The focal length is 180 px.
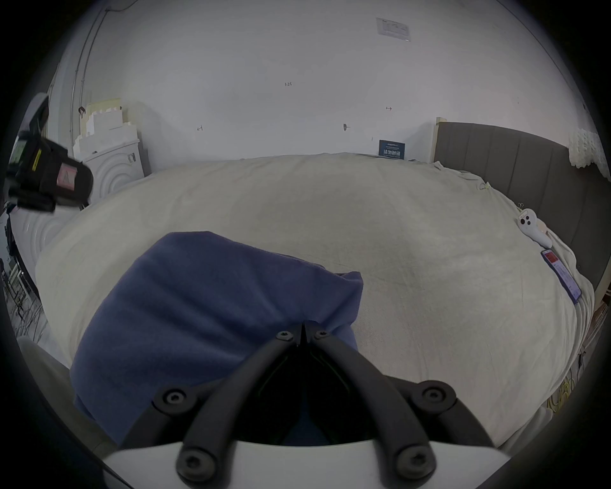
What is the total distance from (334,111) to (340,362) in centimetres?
119.8

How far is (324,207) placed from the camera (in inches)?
11.89

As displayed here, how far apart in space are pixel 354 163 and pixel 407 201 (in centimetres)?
39.1

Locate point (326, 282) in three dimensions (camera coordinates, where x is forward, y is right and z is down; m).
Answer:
(0.129, 0.014, 0.027)

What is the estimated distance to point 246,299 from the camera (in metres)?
0.12

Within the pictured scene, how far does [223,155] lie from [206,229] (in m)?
1.11

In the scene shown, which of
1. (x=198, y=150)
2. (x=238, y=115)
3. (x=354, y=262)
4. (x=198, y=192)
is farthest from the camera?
(x=198, y=150)

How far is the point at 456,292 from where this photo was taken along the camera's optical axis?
0.471 ft

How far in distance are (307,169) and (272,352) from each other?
54.9 centimetres

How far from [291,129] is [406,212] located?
0.99 metres

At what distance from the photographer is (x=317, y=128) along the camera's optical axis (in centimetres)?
96.0

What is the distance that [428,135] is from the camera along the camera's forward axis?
879 mm

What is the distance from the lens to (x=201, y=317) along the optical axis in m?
0.11

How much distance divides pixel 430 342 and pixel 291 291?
0.12m

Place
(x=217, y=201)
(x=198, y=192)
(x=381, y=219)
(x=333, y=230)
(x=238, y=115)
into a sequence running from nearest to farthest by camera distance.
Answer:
1. (x=333, y=230)
2. (x=381, y=219)
3. (x=217, y=201)
4. (x=198, y=192)
5. (x=238, y=115)

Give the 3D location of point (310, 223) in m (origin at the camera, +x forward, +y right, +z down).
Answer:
(0.260, 0.007, -0.032)

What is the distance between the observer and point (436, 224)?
254mm

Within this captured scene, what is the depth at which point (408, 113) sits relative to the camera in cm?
82.6

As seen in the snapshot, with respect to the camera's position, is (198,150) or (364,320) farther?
(198,150)

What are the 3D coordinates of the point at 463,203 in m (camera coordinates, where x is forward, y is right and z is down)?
(0.331, 0.393, -0.103)

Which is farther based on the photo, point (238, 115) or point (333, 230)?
point (238, 115)

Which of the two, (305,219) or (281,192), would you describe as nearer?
(305,219)

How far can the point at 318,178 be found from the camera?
444 mm
